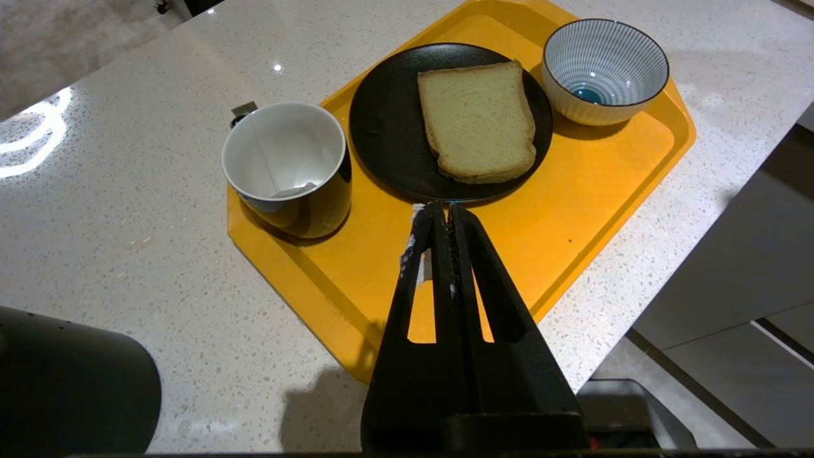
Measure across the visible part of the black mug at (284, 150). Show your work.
True size ≈ 10.6 cm
Edge pixels: (282, 102), (290, 236)
Size in pixels = √((290 - 282)² + (236 - 102)²) = 134 px
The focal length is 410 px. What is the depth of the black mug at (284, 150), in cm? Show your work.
Depth = focal length × true size / size in pixels = 410 × 10.6 / 134 = 32.4 cm
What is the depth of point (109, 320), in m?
0.350
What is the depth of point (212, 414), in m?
0.314
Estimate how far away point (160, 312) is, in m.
0.351
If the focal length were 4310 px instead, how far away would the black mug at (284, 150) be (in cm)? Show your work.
Depth = focal length × true size / size in pixels = 4310 × 10.6 / 134 = 340.9 cm
